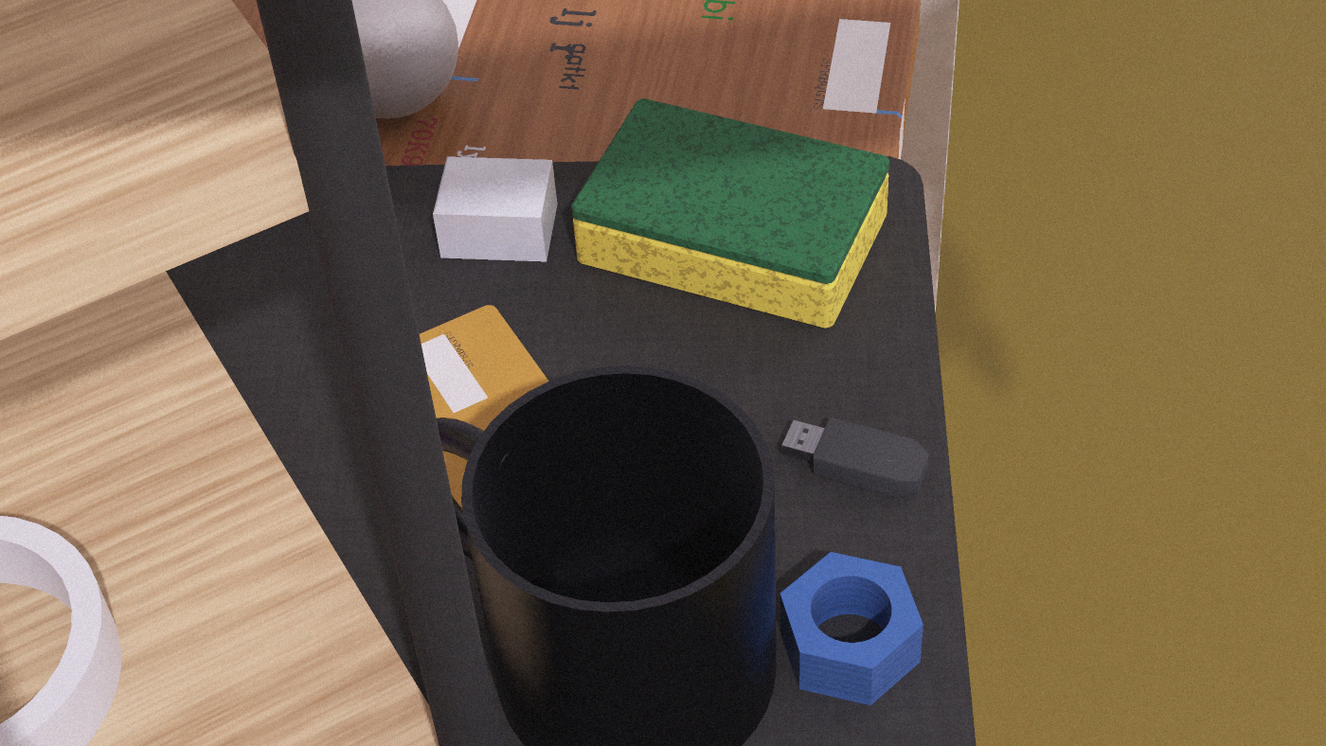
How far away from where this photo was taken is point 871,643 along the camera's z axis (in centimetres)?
60.9

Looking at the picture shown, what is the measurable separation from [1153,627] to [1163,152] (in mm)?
525

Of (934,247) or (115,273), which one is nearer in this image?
(115,273)

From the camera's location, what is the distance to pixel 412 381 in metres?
0.447

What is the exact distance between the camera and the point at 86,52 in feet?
1.392

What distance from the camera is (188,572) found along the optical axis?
64.6 centimetres

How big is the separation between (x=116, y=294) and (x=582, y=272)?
0.167m

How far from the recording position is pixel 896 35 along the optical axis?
32.61 inches

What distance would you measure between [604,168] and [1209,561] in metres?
0.947

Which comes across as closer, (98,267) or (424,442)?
(98,267)

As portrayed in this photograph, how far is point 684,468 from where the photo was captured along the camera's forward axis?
61.7 centimetres

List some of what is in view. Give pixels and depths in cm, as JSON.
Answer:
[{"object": "sponge", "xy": [732, 211], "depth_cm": 72.2}, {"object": "mug", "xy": [621, 530], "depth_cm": 64.6}]

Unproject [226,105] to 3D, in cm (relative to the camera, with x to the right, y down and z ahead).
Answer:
(-8.8, -5.4, 41.1)

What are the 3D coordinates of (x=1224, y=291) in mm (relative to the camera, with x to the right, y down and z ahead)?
(478, -70, 1737)

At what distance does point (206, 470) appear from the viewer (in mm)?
674

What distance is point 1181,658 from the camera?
1495 millimetres

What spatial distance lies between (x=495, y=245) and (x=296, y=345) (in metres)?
0.081
